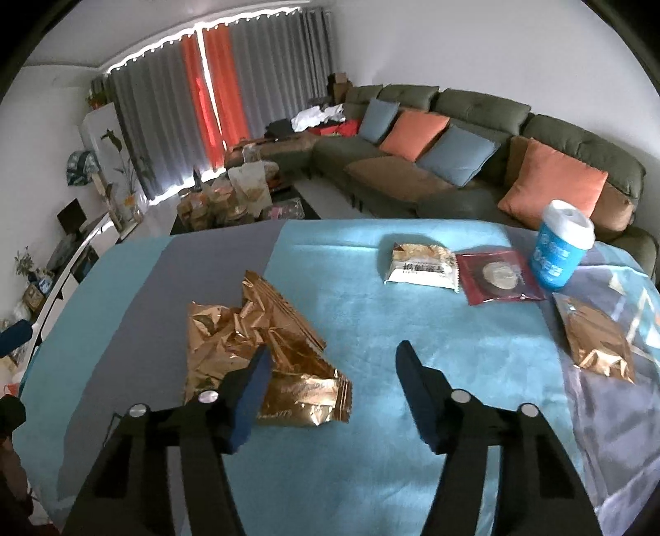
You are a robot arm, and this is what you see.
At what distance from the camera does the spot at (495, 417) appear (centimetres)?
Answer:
The camera is 6.1 cm from the spot at (495, 417).
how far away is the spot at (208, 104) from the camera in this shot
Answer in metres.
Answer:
Somewhere near 2.433 m.
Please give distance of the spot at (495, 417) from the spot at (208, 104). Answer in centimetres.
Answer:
Best guess: 383.7 cm.
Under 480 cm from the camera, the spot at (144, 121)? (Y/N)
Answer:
Y
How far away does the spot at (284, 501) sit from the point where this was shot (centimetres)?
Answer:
Its depth is about 10.1 cm.
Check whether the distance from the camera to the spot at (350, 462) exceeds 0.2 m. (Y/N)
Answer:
N
